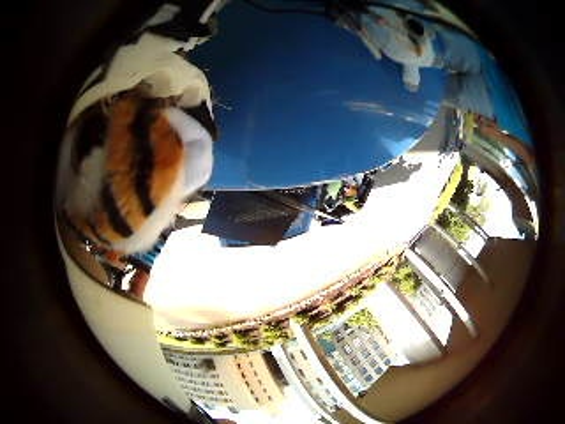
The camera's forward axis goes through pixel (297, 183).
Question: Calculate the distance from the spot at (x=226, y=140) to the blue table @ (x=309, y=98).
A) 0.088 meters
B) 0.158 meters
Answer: A

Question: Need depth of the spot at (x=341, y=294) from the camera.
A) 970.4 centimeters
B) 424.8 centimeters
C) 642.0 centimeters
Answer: B

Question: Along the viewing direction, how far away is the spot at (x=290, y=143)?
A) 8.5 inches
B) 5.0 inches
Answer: B

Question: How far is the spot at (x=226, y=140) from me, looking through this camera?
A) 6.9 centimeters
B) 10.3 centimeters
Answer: B

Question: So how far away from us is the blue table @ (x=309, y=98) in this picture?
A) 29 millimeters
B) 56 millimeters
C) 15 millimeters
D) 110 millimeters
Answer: D

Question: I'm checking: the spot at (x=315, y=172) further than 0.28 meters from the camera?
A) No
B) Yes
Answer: A

